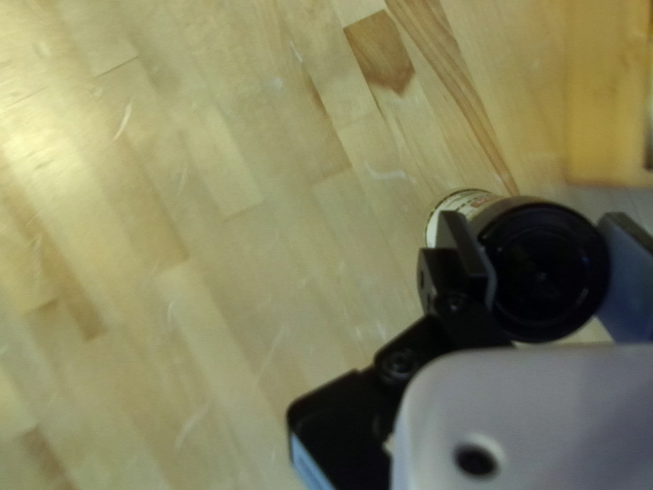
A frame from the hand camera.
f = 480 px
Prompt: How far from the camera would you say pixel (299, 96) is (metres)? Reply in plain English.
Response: That's 0.278 m.

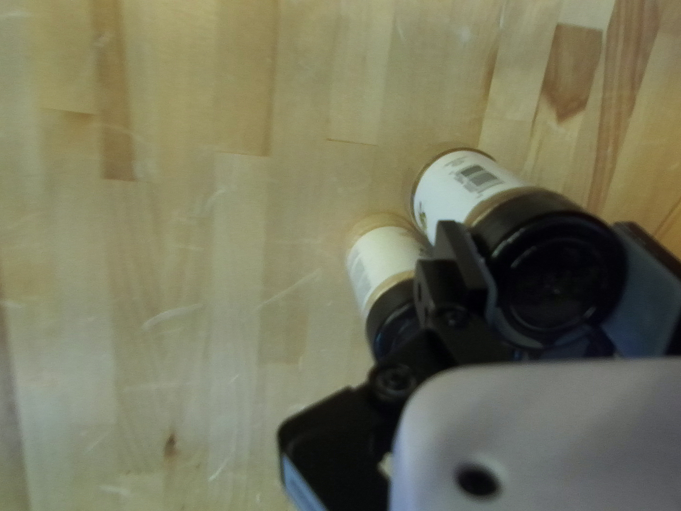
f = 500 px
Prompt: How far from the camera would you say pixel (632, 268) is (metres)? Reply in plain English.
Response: That's 0.139 m.

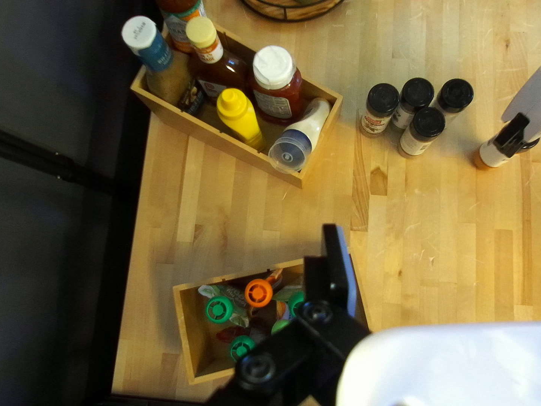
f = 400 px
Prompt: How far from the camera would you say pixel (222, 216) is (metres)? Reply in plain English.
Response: That's 0.653 m.

